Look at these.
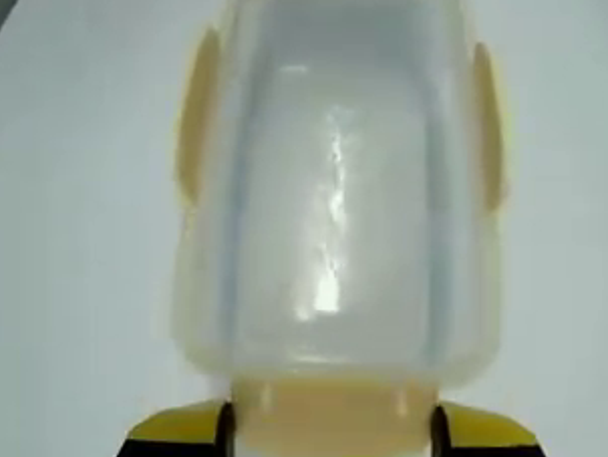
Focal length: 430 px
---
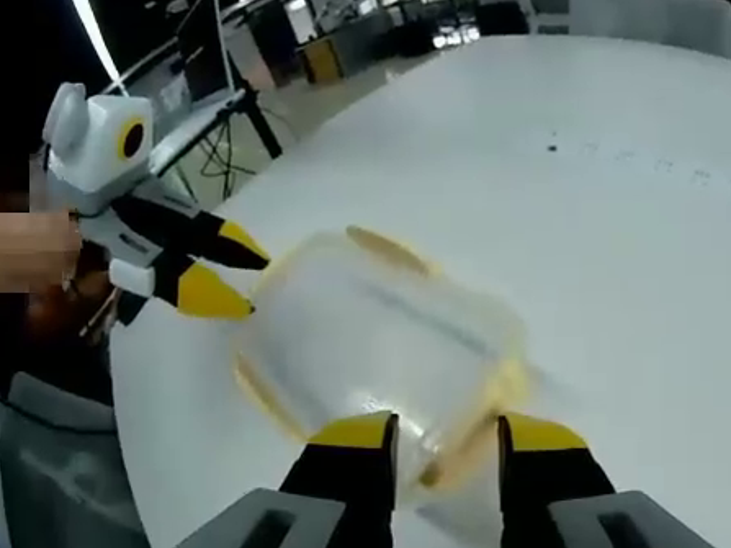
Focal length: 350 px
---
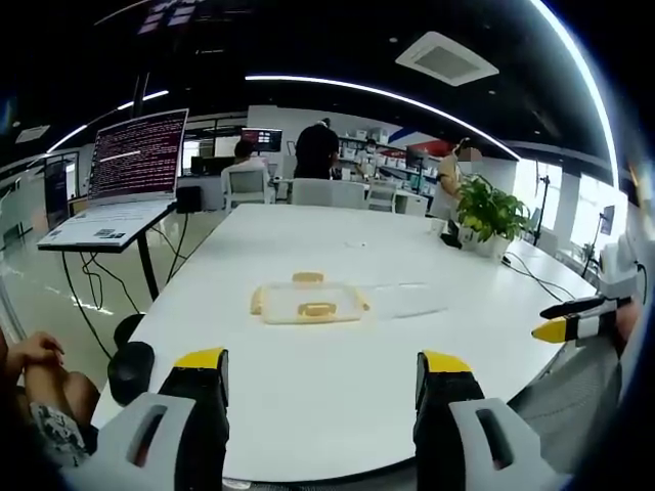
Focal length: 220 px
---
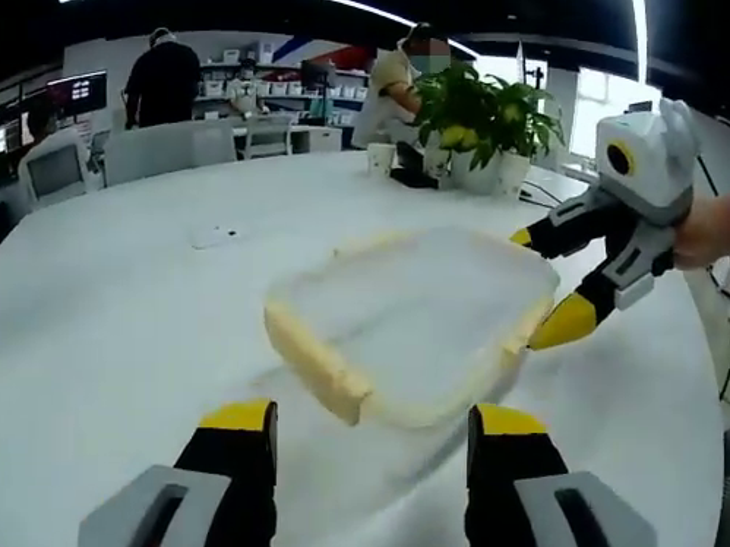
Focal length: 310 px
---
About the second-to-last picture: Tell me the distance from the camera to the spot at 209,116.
Somewhere near 429.3 cm.

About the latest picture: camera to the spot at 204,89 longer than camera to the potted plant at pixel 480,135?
Yes

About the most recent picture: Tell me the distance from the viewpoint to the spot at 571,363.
About 20.2 cm.

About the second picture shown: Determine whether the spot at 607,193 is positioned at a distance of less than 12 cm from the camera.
No

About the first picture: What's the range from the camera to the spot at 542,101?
I'd estimate 22.8 cm.

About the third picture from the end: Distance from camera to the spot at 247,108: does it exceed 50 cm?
Yes

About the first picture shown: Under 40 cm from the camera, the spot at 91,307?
Yes

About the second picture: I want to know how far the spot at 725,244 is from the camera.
15.4 cm.

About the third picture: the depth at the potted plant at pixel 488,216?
About 67.0 cm.

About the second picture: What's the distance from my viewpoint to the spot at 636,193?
I'd say 22.7 cm.

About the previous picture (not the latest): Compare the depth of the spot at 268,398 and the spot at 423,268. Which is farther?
My answer is the spot at 423,268.

